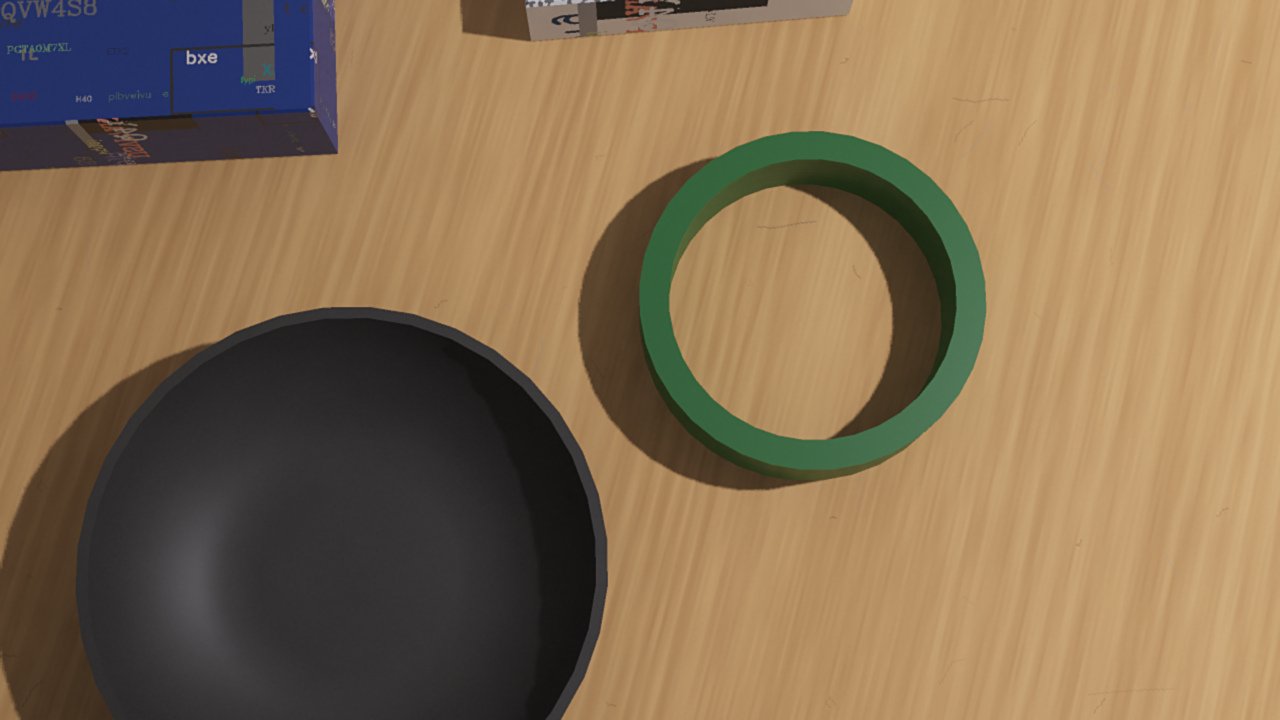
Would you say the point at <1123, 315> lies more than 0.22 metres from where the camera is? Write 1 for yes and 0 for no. 1
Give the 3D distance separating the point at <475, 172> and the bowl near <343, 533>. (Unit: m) 0.107 metres
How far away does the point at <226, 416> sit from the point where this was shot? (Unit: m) 0.470 metres
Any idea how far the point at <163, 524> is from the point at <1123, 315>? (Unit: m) 0.267 metres
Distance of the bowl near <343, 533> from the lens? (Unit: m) 0.476 metres
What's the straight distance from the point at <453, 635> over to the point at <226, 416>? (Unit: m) 0.084 metres
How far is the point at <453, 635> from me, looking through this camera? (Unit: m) 0.471 metres
